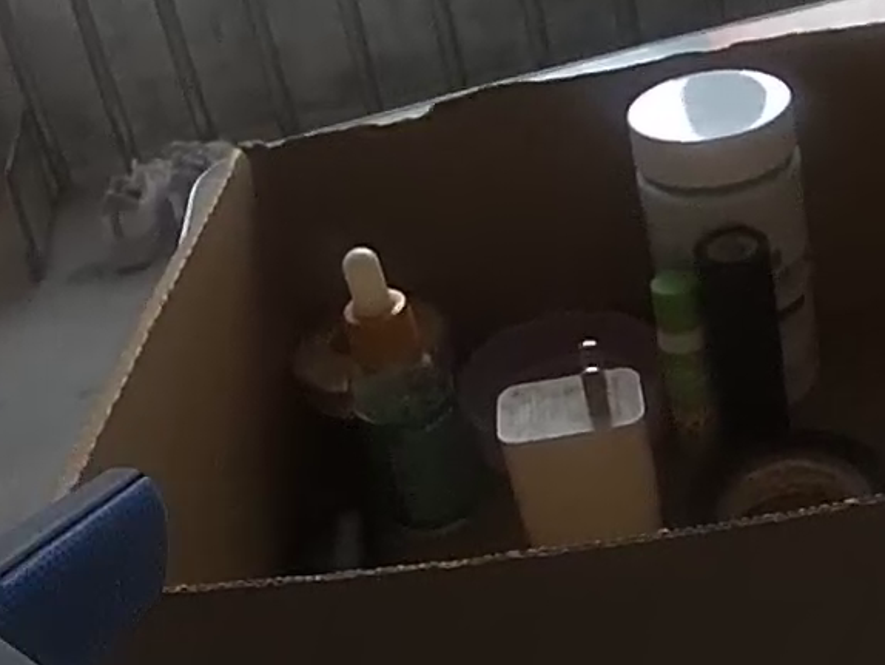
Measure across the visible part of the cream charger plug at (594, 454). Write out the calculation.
Actual size: about 4.3 cm
Edge pixels: (507, 469), (651, 445)
Apparent size = sqrt((651 - 507)^2 + (469 - 445)^2) = 146 px
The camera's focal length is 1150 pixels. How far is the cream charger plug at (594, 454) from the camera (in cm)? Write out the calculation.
Depth = focal length * actual size / apparent size = 1150 * 4.3 / 146 = 33.9 cm
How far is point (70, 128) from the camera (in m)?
2.056
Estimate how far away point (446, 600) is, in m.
0.206
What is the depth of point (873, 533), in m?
0.197
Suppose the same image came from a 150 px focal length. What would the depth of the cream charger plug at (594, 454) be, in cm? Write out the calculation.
Depth = focal length * actual size / apparent size = 150 * 4.3 / 146 = 4.4 cm
